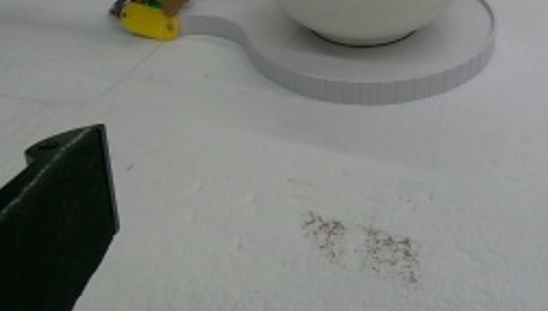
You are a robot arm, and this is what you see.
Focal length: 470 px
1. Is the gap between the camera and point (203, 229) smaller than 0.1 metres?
no
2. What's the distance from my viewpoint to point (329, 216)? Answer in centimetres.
The camera is 21.2 centimetres from point (329, 216).
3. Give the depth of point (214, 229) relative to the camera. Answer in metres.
0.213 metres or so.
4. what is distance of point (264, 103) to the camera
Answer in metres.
Its depth is about 0.279 metres.
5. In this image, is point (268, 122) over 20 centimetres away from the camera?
yes
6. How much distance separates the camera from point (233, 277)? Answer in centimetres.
Looks like 19.4 centimetres.
